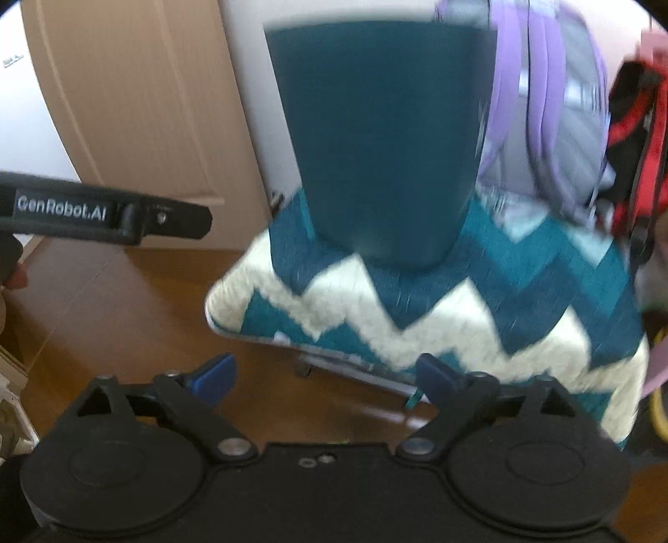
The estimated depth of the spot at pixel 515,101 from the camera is 35.5 cm.
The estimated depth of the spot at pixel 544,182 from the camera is 38.8 cm.
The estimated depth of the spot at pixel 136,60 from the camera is 51.5 cm.
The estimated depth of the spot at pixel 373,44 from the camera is 17.8 cm.
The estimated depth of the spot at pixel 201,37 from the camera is 48.2 cm.
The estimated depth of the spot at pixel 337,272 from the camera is 38.4 cm.
